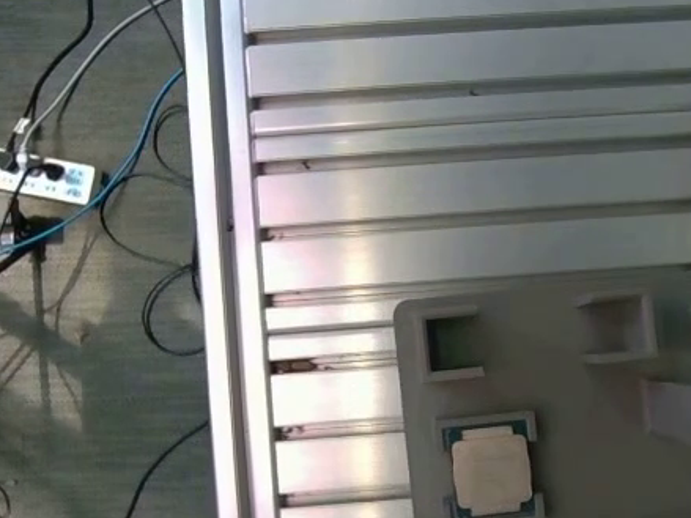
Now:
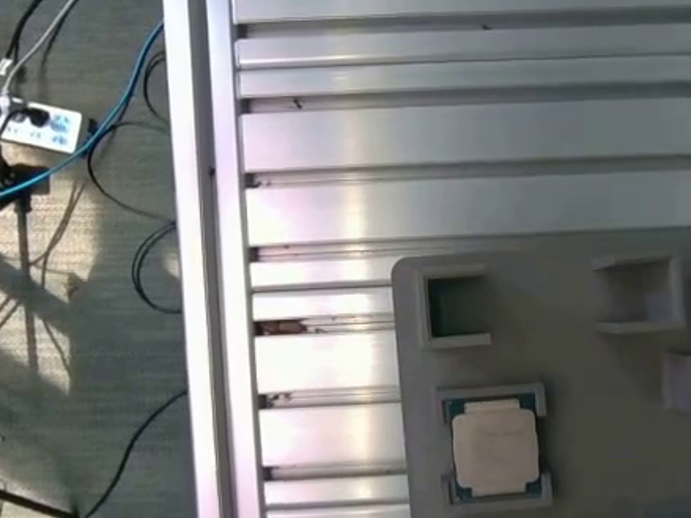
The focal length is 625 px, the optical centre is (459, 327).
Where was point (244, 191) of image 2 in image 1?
[260, 244]
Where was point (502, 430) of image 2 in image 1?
[498, 455]
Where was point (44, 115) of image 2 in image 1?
[60, 170]
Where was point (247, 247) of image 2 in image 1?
[263, 294]
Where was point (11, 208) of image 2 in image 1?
[27, 258]
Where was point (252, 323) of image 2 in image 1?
[268, 363]
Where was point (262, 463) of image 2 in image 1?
[278, 491]
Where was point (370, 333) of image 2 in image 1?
[373, 369]
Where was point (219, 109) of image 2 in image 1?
[237, 172]
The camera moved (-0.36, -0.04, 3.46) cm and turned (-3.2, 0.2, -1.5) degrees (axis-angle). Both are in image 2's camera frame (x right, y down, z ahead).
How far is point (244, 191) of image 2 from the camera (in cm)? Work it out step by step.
Same point in image 1: (260, 244)
Lens distortion: small
With the camera's turn undone = (260, 244) rotated by (3.2, -0.2, 1.5) degrees = (258, 203)
Disparity in x = 258 - 244 = 14 px
Pixels from centre = 258 - 459 = -201 px
Depth = (focal length * move right - pixels from centre * move ahead) / disparity = (625 * (-0.36) - (-201) * 3.46) / 14 = (-225 - (-695.46)) / 14 = 470.46 / 14 = 33.6 cm
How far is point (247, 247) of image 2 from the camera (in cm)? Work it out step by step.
Same point in image 1: (263, 294)
Lens distortion: small
With the camera's turn undone = (263, 294) rotated by (3.2, -0.2, 1.5) degrees = (261, 254)
Disparity in x = 261 - 247 = 14 px
Pixels from centre = 261 - 459 = -198 px
Depth = (focal length * move right - pixels from centre * move ahead) / disparity = (625 * (-0.36) - (-198) * 3.46) / 14 = (-225 - (-685.08)) / 14 = 460.08 / 14 = 32.9 cm
